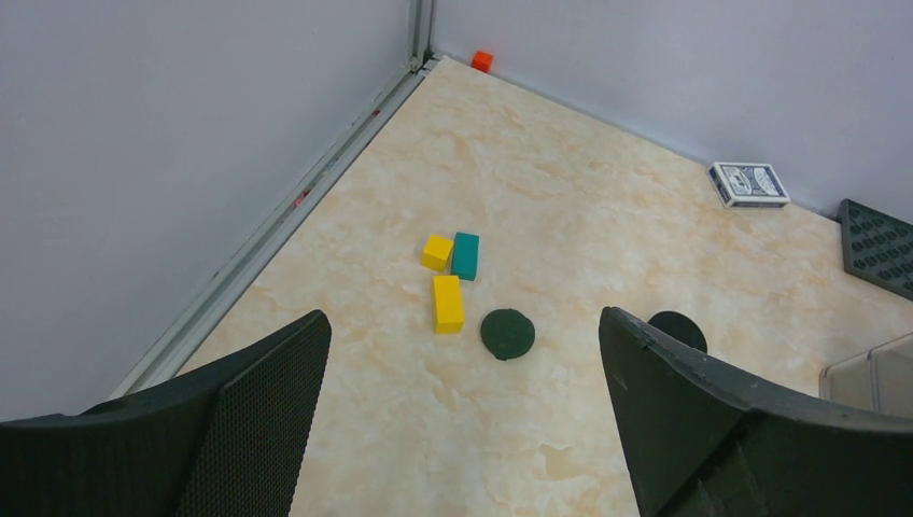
Does the dark green round disc come in narrower than 0.027 m?
no
How do I get the dark green round disc at (508, 331) to the location of the teal block at (464, 264)? Answer in camera directions: left/right, up/down, forward/back. Answer in metres.
0.042 m left / 0.064 m up / 0.027 m forward
